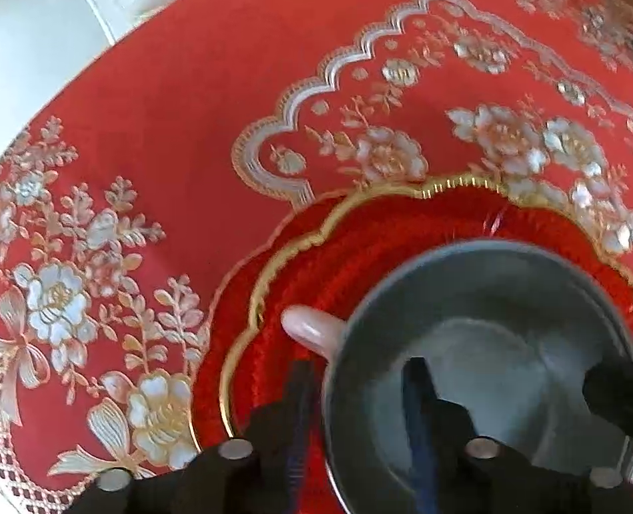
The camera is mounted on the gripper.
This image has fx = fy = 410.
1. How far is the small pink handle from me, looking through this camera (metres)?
0.119 metres
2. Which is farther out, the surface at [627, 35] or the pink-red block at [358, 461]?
I'd need a view that shows the pink-red block, and this one doesn't.
